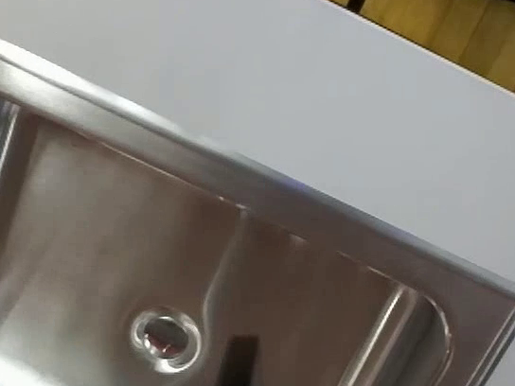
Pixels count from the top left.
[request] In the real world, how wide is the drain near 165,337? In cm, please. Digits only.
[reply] 6.6
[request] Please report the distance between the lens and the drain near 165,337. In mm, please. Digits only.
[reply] 650
